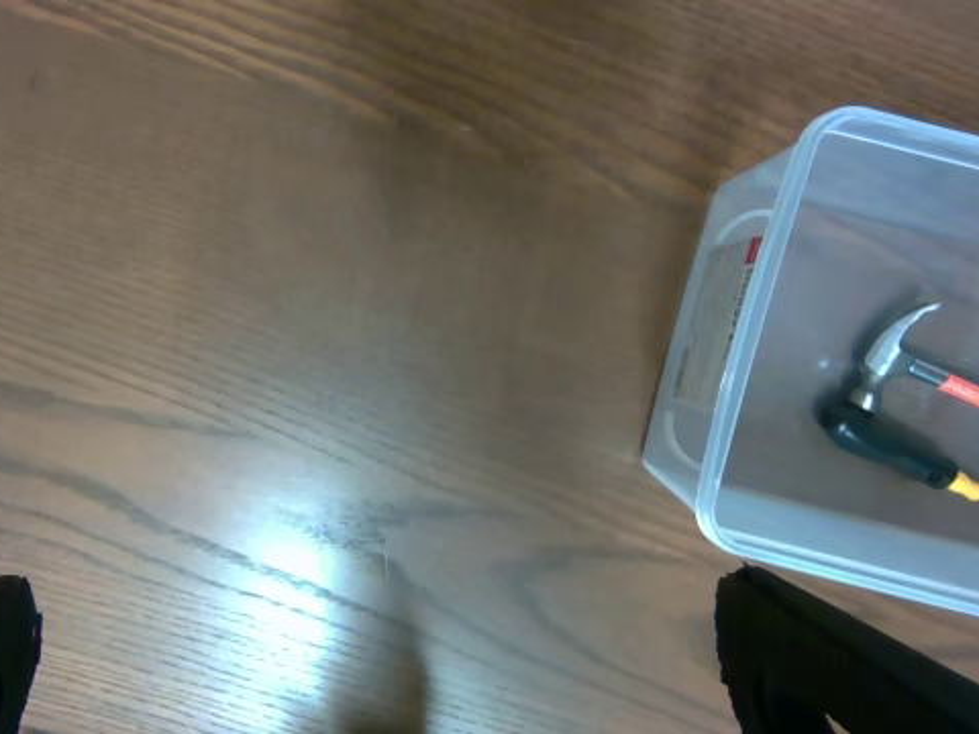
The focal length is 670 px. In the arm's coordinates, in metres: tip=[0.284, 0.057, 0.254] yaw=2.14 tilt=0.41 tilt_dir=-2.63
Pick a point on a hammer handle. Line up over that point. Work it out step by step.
Hammer handle: at (961, 388)
Going straight down, the gripper lands at: (382, 405)
Gap right in the image ≈ 0.318 m
Gap up in the image ≈ 0.014 m
Image right, in the arm's axes = (cos(yaw), sin(yaw)) = (cos(2.14), sin(2.14)) = (-0.539, 0.842)
Image up, in the arm's axes = (-sin(yaw), cos(yaw)) = (-0.842, -0.539)
Move = gap right × image right + gap up × image up = 0.318 × (-0.539, 0.842) + 0.014 × (-0.842, -0.539) = (-0.183, 0.260) m
Goal = tip + move = (0.284, 0.057) + (-0.183, 0.260) = (0.101, 0.317) m
Distance to move = √((-0.183)² + 0.260²) = 0.318 m
Lined up already (within 0.02 m)? 0.318 ≥ 0.02, so no
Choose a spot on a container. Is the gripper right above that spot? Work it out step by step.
Container: at (886, 221)
Going straight down, the gripper lands at: (382, 405)
Gap right in the image ≈ 0.272 m
Gap up in the image ≈ 0.104 m
Image right, in the arm's axes = (cos(yaw), sin(yaw)) = (cos(2.14), sin(2.14)) = (-0.539, 0.842)
Image up, in the arm's axes = (-sin(yaw), cos(yaw)) = (-0.842, -0.539)
Move = gap right × image right + gap up × image up = 0.272 × (-0.539, 0.842) + 0.104 × (-0.842, -0.539) = (-0.234, 0.173) m
Goal = tip + move = (0.284, 0.057) + (-0.234, 0.173) = (0.050, 0.230) m
Distance to move = √((-0.234)² + 0.173²) = 0.291 m
Lined up (within 0.02 m)? 0.291 ≥ 0.02, so no
